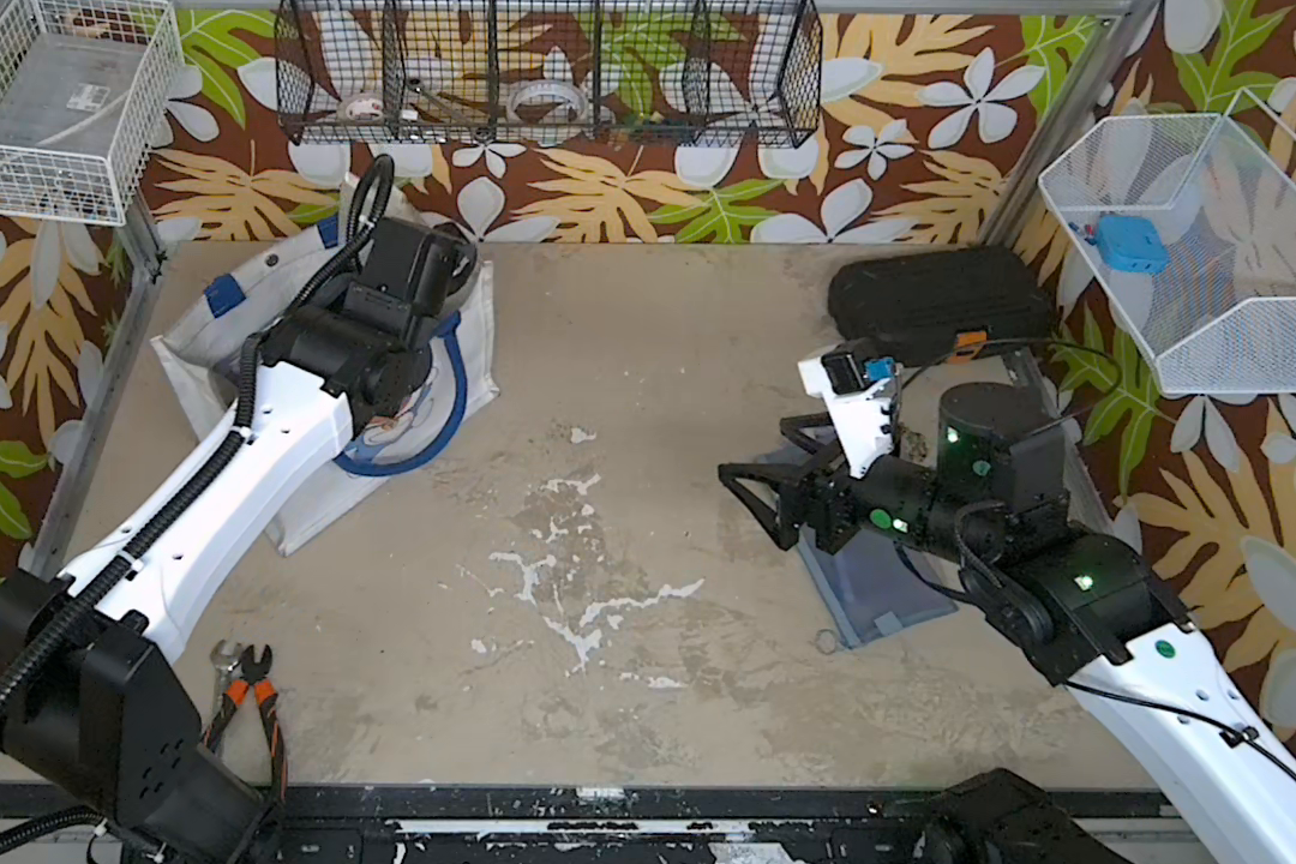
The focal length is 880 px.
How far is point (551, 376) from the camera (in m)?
1.090
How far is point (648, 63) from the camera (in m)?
1.015
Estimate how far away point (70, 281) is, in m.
1.074
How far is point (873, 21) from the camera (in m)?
1.004
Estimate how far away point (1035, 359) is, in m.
1.185
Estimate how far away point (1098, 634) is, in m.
0.488
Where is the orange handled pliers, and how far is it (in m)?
(253, 665), 0.872 m
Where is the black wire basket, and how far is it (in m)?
(395, 45), 0.986 m
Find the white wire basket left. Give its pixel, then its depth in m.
(57, 91), 0.881 m
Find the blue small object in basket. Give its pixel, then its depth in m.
(1125, 243), 0.873 m
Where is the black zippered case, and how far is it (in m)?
(1009, 309), 1.104 m
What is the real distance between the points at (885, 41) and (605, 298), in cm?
45.5
